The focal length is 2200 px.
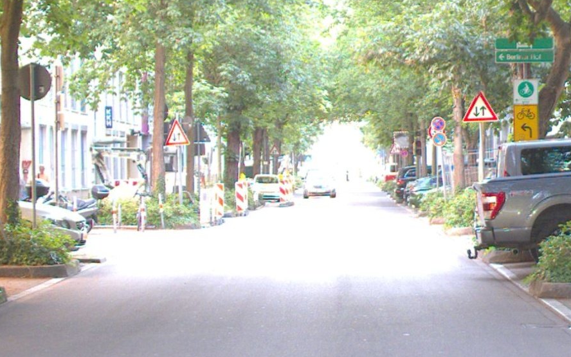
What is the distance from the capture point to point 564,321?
22.7 metres

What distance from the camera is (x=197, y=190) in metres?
73.7

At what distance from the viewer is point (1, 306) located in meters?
25.7

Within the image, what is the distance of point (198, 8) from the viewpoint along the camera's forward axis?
5806 centimetres

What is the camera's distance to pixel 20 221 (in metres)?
34.2

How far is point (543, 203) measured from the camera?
1236 inches

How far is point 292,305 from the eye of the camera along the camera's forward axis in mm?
25263

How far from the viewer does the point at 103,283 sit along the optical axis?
30935 mm
